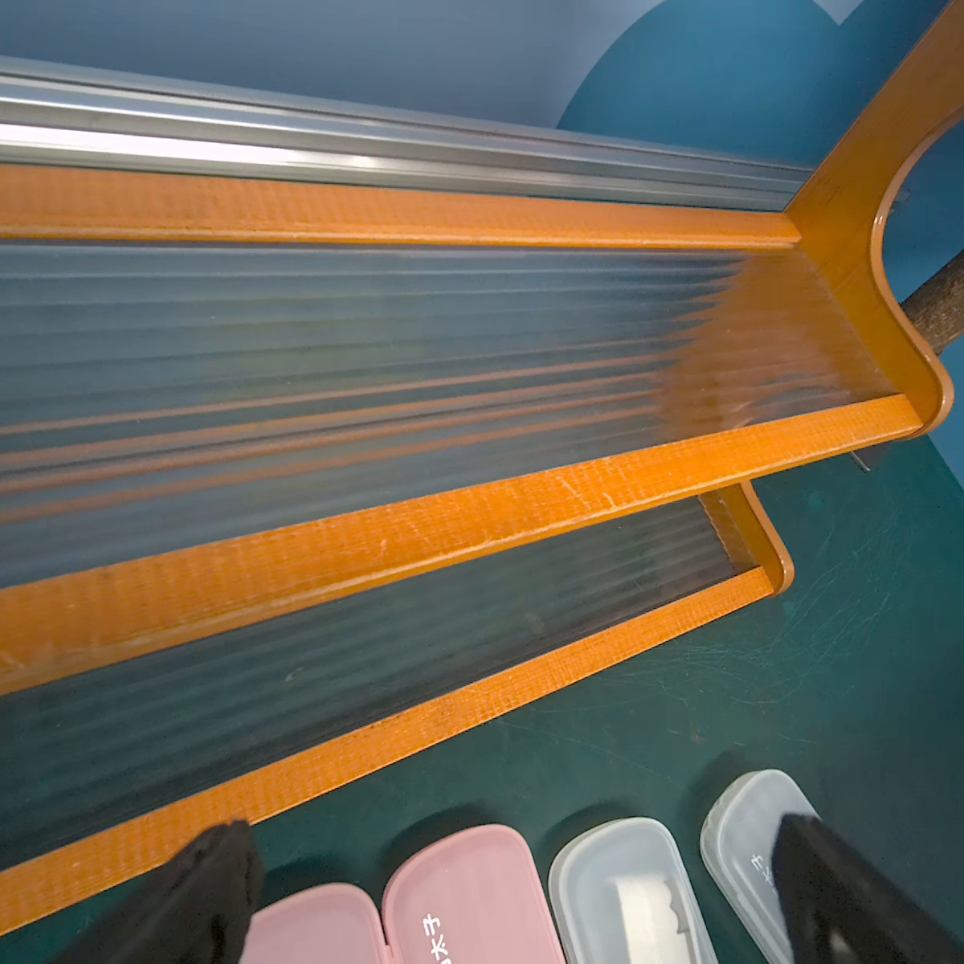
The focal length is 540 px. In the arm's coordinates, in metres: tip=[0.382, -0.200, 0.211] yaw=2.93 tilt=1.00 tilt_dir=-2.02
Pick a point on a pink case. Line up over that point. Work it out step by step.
Pink case: pixel (464, 905)
Where the gripper would land: (372, 828)
Gap right in the image ≈ 0.043 m
Gap up in the image ≈ -0.029 m
Image right, in the arm's axes = (cos(yaw), sin(yaw)) = (cos(2.93), sin(2.93)) = (-0.978, 0.210)
Image up, in the arm's axes = (-sin(yaw), cos(yaw)) = (-0.210, -0.978)
Move = gap right × image right + gap up × image up = 0.043 × (-0.978, 0.210) + (-0.029) × (-0.210, -0.978) = (-0.036, 0.037) m
Target = tip + move = (0.382, -0.200) + (-0.036, 0.037) = (0.346, -0.163) m
Distance to move = √((-0.036)² + 0.037²) = 0.052 m
Lined up before the move (within 0.02 m)? 0.052 ≥ 0.02, so no
